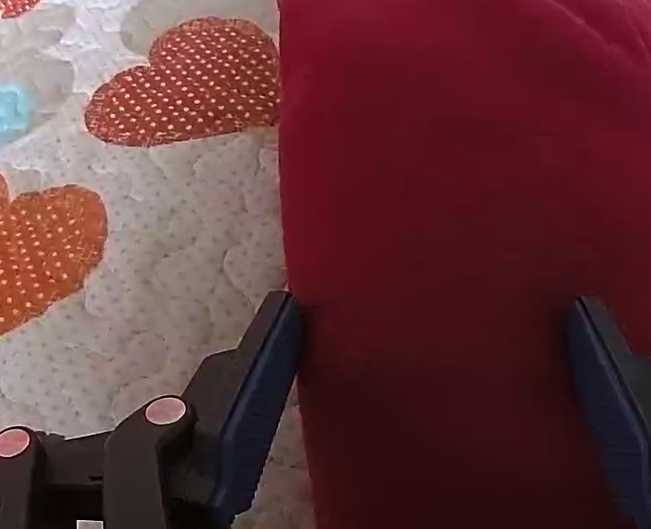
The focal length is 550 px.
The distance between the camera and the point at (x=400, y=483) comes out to 106 mm.
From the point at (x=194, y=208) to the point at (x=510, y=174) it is 112 mm.
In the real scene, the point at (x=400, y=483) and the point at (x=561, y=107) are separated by 104 mm, point to point.
